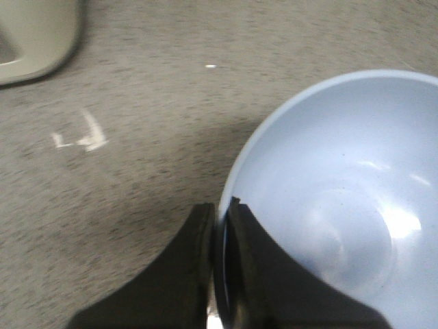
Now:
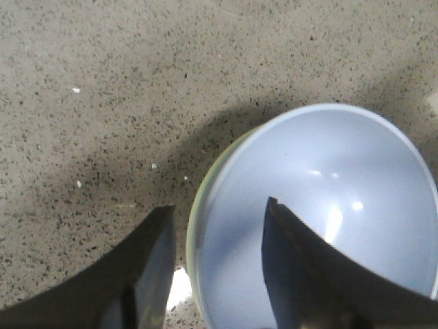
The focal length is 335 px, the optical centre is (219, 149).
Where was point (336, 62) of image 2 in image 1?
out of view
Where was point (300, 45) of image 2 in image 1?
out of view
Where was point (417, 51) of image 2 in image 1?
out of view
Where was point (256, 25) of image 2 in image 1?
out of view
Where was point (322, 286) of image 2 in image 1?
on the gripper
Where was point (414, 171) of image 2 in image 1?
out of view
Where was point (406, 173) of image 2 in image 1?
out of view
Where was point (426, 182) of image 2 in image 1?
out of view
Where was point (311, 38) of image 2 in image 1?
out of view
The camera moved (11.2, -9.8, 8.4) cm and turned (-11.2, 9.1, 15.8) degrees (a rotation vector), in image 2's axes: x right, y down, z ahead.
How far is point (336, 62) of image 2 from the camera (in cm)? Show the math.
Match in image 1: out of view, so can't triangulate
Depth ≈ 25.0 cm
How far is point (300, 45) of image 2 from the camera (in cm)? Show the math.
Match in image 1: out of view, so can't triangulate
Depth ≈ 24.7 cm
